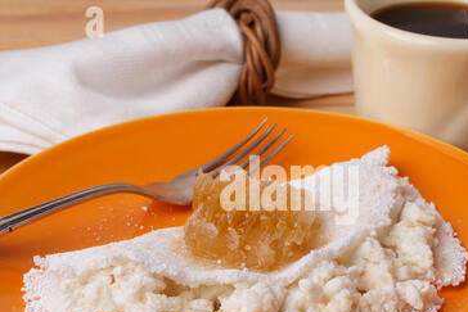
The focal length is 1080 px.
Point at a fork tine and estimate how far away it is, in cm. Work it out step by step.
Location: (232, 150)
Edges: (203, 171), (266, 121)
Span in the image = √((266 − 203)² + (171 − 121)²) = 80 px
Real span ≈ 3.4 cm
Distance = focal length × real span ÷ span in the image = 1080 × 3.4 ÷ 80 = 45.9 cm
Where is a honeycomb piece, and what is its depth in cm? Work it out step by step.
Location: (248, 225)
Edges: (189, 217), (314, 230)
Span in the image = √((314 − 189)² + (230 − 217)²) = 126 px
Real span ≈ 4.6 cm
Distance = focal length × real span ÷ span in the image = 1080 × 4.6 ÷ 126 = 39.4 cm
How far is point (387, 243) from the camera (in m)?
0.406
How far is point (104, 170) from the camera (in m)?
0.451
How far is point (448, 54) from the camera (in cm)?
44.8
